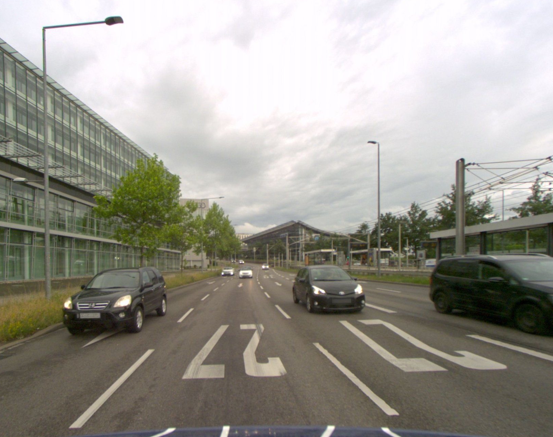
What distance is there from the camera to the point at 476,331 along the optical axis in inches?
299

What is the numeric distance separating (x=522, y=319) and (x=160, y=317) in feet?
30.1

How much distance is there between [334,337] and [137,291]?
5568mm

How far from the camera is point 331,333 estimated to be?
7430 mm

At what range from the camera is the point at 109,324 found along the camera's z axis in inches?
245

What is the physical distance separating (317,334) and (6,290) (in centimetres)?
1954

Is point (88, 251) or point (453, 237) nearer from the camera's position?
point (453, 237)

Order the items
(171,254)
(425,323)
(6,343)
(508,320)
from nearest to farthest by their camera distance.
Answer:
(6,343) < (508,320) < (425,323) < (171,254)

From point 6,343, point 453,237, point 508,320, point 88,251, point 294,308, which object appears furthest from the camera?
point 88,251

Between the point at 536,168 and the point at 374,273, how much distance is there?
1387 centimetres

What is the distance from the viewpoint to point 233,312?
1071cm

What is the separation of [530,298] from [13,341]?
37.2 feet

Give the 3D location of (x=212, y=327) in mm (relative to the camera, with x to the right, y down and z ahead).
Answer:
(-1824, 3033, 8145)

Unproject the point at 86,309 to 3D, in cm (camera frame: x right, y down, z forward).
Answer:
(-437, 203, 627)

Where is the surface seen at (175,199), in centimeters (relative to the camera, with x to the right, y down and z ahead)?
(-729, -132, 2143)

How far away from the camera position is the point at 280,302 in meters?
13.4

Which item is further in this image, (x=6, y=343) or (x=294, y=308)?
(x=294, y=308)

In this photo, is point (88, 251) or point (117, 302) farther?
point (88, 251)

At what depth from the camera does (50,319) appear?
8.01 meters

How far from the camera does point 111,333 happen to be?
6368 mm

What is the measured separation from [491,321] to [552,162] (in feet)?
54.9

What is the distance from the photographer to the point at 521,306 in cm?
723

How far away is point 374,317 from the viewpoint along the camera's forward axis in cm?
957
